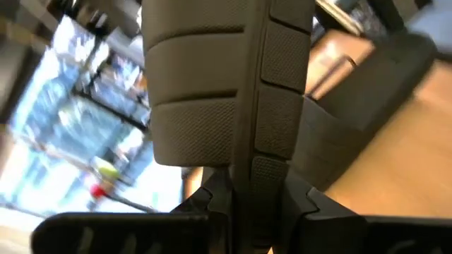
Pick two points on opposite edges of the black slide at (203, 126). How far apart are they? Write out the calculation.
Physical size: about 5.8 cm
Opposite edges: (152, 126), (297, 126)
Apparent size = 297 - 152 = 145 px
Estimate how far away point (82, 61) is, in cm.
290.0
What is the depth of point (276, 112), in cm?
8.0
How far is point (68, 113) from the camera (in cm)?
319.4
